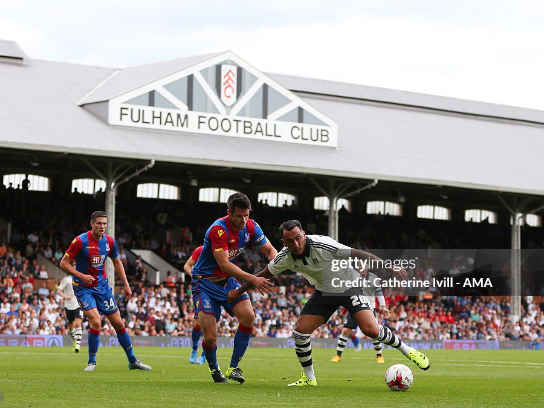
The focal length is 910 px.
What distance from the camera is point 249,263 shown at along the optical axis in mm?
36773

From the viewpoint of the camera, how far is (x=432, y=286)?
3720 cm

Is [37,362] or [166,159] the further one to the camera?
[166,159]

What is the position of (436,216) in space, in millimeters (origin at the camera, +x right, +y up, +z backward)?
(8496, -623, -47255)

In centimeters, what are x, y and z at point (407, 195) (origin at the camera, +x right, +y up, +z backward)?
(675, 42, -4555)

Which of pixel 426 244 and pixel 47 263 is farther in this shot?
pixel 426 244

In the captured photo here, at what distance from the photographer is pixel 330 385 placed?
11.6 m

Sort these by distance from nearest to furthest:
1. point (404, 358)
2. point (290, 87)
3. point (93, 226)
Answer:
point (93, 226)
point (404, 358)
point (290, 87)

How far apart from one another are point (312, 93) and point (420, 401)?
35254 mm

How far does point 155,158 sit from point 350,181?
8.17 metres

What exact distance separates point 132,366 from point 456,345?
22.3 m

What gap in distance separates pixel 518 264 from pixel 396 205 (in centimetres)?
807

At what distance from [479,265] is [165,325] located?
17.9 metres

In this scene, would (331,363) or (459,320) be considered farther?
(459,320)

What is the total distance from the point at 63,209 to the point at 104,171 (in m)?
3.55

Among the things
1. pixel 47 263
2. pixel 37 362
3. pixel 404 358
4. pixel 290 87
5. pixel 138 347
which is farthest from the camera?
pixel 290 87

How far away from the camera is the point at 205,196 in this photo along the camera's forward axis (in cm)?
4100

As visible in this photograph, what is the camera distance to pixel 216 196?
134 feet

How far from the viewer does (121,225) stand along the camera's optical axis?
122 ft

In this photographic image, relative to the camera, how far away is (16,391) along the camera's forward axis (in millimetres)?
9727

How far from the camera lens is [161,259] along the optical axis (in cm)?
3667

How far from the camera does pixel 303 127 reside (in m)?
36.0

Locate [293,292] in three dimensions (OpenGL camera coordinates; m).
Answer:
(0.83, -3.40, -35.26)
